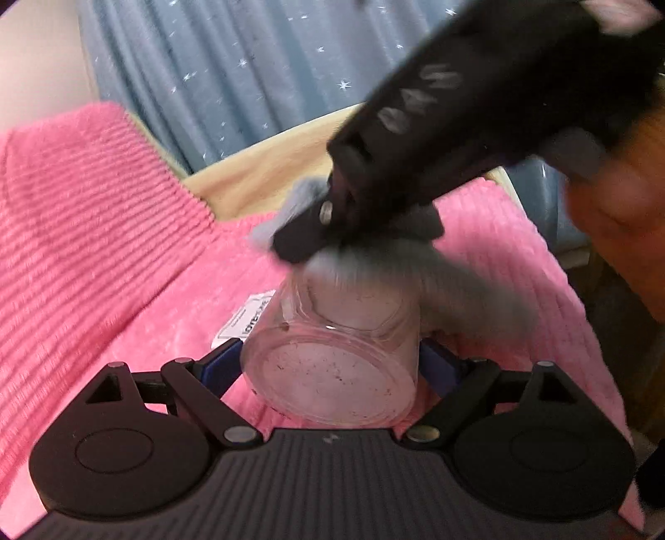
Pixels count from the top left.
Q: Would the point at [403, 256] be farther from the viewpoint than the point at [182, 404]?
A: yes
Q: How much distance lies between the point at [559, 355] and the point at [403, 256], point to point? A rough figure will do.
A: 132 millimetres
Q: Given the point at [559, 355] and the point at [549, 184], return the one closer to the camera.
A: the point at [559, 355]
